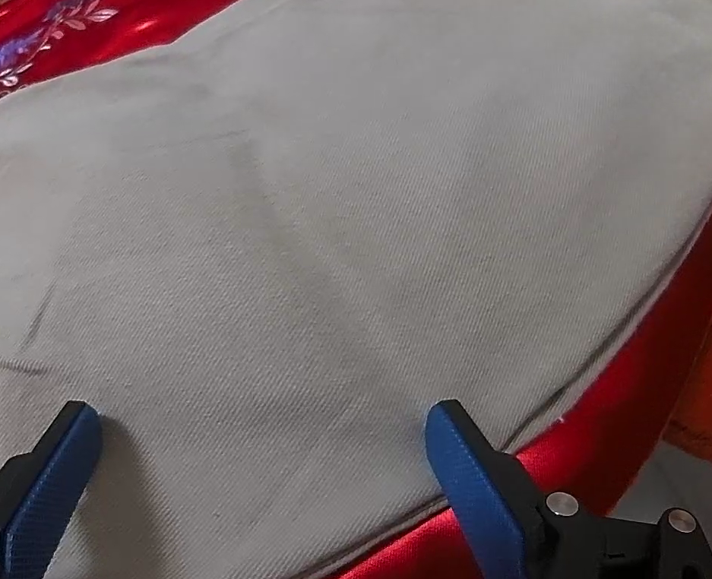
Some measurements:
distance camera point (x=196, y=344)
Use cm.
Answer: Looks like 10.1 cm.
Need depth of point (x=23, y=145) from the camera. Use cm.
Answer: Around 14.4 cm.
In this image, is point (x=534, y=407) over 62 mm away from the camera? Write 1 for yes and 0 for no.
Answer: 1
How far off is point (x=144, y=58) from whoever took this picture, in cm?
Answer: Around 16.3 cm.
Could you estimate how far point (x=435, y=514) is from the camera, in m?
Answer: Somewhere near 0.091 m.
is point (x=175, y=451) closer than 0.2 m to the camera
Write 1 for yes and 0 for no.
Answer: 1
